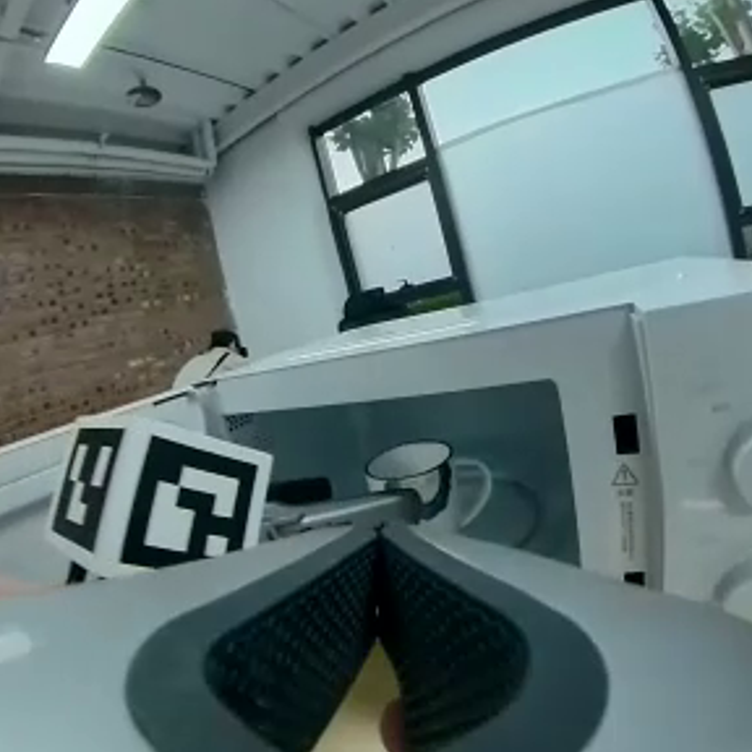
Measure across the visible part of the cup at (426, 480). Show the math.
Real span ≈ 10.7 cm
Edge pixels: (376, 455), (483, 508)
Span in pixels = √((483 − 376)² + (508 − 455)²) = 119 px
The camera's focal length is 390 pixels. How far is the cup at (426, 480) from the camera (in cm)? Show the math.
Distance = focal length × real span / span in pixels = 390 × 10.7 / 119 = 35.1 cm
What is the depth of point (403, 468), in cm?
33.3
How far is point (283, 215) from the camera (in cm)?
295.6
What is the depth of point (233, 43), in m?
2.03
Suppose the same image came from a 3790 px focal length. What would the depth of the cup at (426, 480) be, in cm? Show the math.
Distance = focal length × real span / span in pixels = 3790 × 10.7 / 119 = 340.8 cm
